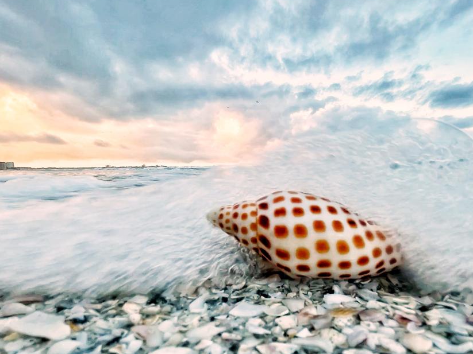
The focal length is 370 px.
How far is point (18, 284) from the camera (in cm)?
20.1
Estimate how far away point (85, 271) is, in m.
0.211
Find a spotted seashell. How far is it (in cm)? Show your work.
Location: (310, 235)
Edges: (208, 213), (400, 257)
Size in the image = √((400 − 208)² + (257 − 213)²) = 197 px
True size ≈ 10.1 cm
Depth = focal length × true size ÷ size in the image = 370 × 10.1 ÷ 197 = 19.0 cm
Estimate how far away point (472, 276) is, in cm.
18.9
